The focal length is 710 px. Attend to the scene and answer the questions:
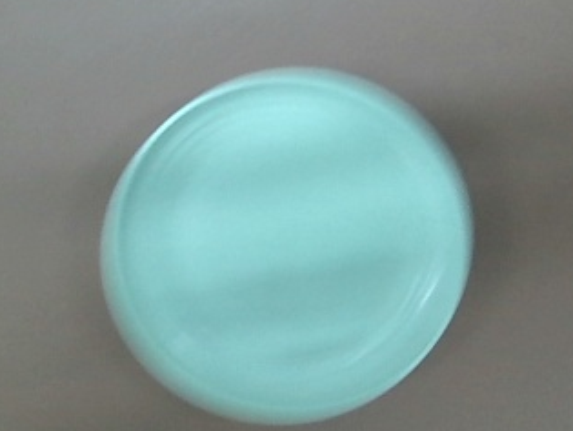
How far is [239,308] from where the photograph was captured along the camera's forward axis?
41.4 cm

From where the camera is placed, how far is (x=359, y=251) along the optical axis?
0.41m

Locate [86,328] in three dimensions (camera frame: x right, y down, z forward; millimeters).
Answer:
(-117, 66, 418)

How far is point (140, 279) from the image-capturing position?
39.6 centimetres

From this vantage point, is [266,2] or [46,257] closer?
[266,2]

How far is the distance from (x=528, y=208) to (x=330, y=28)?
15.7cm

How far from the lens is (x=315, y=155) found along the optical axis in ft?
1.29

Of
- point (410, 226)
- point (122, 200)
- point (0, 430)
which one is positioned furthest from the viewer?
point (0, 430)

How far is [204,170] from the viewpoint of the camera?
39.3cm

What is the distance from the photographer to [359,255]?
409mm

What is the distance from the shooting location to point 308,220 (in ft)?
1.32

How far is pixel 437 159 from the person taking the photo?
1.243 feet

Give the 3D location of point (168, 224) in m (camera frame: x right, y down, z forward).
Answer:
(-0.065, 0.005, 0.395)

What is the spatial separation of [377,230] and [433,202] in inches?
1.42

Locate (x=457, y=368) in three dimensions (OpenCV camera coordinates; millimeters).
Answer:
(107, 95, 434)

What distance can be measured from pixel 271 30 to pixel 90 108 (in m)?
0.11

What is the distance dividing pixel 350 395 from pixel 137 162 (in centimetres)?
18.0

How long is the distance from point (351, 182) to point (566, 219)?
13.3 cm

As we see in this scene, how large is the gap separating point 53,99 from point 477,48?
23.3cm

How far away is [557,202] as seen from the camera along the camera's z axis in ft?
1.35

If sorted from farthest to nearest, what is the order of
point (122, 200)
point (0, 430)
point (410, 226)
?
point (0, 430), point (410, 226), point (122, 200)

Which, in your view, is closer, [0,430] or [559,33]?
[559,33]

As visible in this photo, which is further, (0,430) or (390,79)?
(0,430)
